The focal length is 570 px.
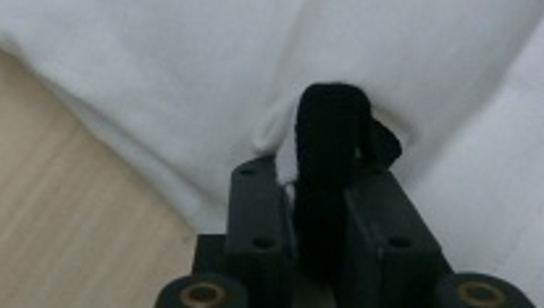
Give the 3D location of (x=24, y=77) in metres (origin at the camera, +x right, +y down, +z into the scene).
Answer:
(-0.062, -0.019, 0.141)

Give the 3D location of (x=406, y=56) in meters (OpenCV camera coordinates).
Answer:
(0.026, -0.019, 0.111)

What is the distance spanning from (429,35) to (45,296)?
9.5cm

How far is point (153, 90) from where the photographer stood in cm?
13.1

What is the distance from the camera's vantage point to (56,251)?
12.4 centimetres

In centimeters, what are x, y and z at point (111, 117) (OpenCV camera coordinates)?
(-3.5, -0.8, 12.5)

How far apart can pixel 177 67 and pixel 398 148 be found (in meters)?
0.056

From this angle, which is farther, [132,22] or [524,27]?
[132,22]

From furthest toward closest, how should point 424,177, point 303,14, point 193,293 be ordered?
point 303,14 > point 424,177 > point 193,293

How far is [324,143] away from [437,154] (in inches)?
1.03

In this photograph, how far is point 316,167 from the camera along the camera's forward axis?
3.76 inches

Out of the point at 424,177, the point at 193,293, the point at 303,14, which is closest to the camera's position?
the point at 193,293

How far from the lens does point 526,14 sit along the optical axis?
11.7 cm

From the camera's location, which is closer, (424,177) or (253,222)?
(253,222)

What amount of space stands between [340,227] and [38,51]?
0.089 meters

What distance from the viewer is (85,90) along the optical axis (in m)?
0.129

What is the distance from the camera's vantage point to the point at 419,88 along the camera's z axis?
10.8 cm

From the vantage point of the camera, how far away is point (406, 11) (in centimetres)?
11.6

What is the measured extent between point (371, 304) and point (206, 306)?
0.024 meters

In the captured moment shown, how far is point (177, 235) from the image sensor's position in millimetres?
121

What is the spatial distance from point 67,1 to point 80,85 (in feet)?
0.120

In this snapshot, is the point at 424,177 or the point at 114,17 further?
the point at 114,17

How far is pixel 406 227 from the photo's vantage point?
0.083 meters
